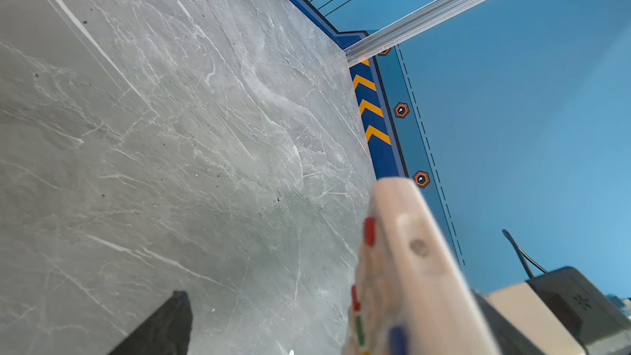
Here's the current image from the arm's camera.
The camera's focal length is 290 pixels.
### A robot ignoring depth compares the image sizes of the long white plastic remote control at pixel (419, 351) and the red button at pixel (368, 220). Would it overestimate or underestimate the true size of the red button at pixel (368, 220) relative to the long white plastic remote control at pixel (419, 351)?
Underestimate

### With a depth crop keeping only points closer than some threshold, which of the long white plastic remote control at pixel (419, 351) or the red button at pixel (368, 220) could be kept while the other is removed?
The long white plastic remote control

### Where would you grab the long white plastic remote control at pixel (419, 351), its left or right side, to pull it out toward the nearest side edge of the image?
Right

